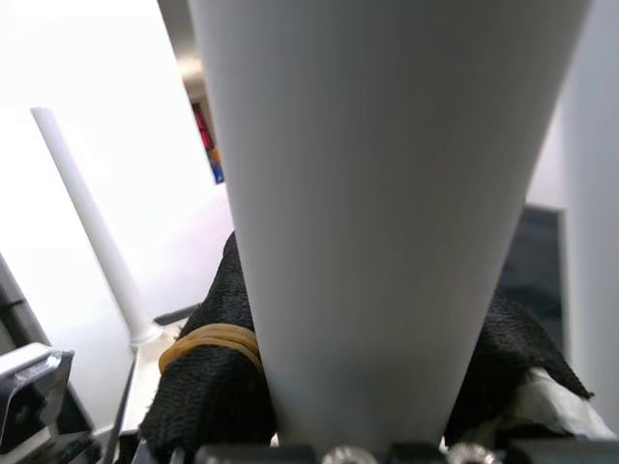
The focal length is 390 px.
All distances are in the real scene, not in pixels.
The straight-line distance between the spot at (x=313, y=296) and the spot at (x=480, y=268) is two centimetres.
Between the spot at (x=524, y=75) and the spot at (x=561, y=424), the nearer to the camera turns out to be the spot at (x=524, y=75).
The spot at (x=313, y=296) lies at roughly six centimetres from the camera.
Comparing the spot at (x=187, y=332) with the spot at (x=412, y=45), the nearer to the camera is the spot at (x=412, y=45).
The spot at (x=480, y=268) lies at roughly five centimetres from the camera.
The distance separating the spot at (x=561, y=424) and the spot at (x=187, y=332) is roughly six centimetres.
